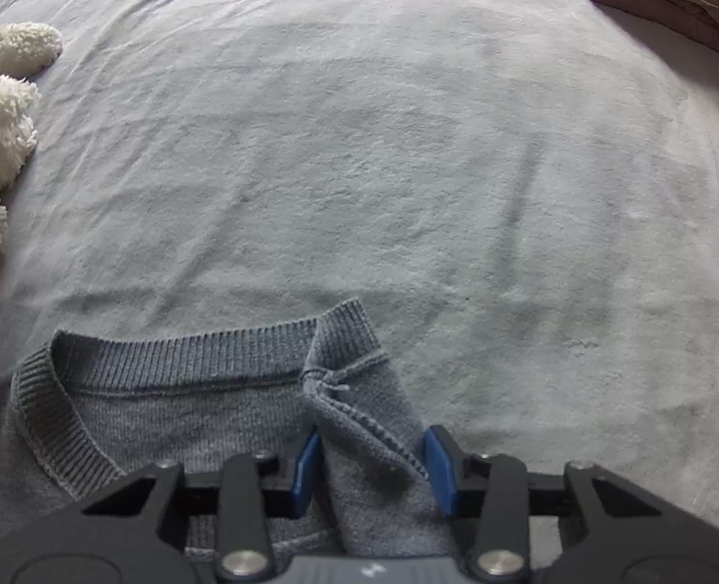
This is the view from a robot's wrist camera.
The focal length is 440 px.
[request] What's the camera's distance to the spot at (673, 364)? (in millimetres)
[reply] The spot at (673, 364) sits about 184 mm away.
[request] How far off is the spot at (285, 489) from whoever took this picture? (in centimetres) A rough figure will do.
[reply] Approximately 9 cm.
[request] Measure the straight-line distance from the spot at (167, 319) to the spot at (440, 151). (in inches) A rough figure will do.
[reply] Around 7 in.
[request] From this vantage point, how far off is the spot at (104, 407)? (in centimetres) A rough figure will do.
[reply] 15 cm from the camera.
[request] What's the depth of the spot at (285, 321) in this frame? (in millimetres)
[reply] Somewhere near 179 mm.
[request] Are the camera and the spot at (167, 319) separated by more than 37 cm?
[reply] No.
